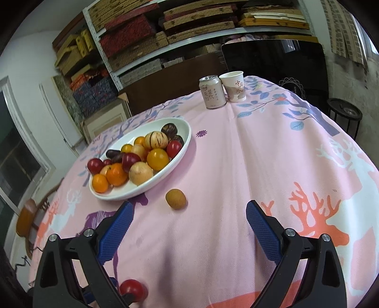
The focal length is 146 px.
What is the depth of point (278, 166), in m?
0.170
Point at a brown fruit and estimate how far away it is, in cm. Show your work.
Position in the image: (176, 198)
Opposite edges: (170, 190), (183, 209)
Apparent size = √((183 - 170)² + (209 - 190)²) = 23 px
True size ≈ 3.1 cm
Distance from the camera = focal length · true size / apparent size = 146 · 3.1 / 23 = 19.7 cm
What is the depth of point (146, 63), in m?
1.000
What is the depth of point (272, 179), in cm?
16.2
